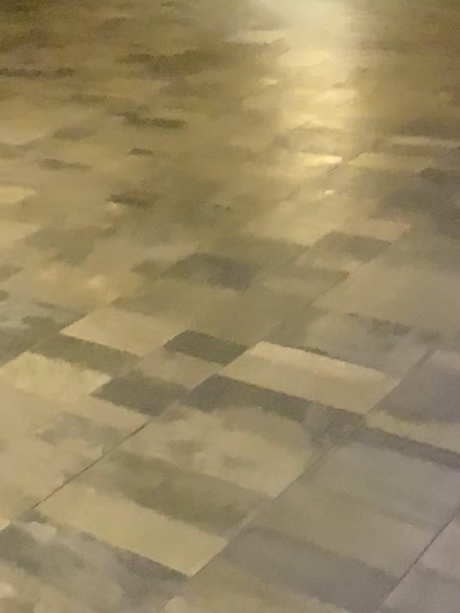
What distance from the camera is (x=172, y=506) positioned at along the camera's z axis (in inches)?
109

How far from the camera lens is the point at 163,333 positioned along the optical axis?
3687 mm

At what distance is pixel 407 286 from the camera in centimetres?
375

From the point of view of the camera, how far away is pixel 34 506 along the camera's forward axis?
2845mm

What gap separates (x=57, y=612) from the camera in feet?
8.02

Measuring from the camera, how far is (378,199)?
4.55 meters

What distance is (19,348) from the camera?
3.74 m

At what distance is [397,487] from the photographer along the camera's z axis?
2.68 metres

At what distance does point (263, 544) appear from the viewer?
2.55m
